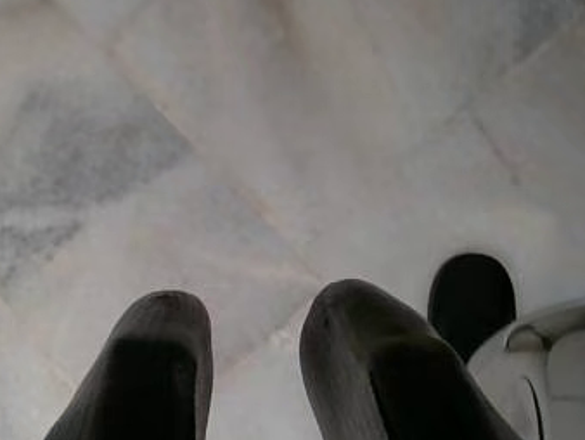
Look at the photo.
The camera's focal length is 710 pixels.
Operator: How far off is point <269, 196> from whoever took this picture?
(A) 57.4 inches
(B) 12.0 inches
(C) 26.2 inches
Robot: (C)
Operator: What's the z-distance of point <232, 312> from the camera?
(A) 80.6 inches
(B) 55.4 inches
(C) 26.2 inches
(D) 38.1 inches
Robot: (C)
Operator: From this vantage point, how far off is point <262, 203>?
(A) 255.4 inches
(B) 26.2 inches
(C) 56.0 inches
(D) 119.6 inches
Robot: (B)
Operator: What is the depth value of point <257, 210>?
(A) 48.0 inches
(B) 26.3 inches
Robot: (B)
